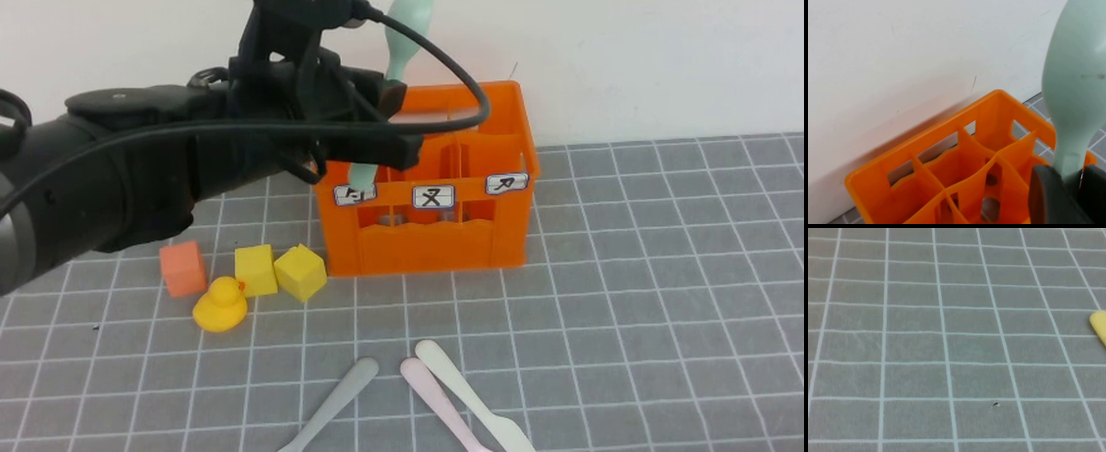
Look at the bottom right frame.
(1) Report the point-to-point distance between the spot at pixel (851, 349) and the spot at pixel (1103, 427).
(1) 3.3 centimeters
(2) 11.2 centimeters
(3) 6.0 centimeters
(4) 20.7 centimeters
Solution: 4
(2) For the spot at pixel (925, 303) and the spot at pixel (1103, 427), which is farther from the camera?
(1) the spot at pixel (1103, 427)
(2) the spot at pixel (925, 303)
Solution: 2
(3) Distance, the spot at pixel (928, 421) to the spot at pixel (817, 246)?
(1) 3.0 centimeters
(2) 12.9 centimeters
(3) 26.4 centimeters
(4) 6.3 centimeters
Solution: 3
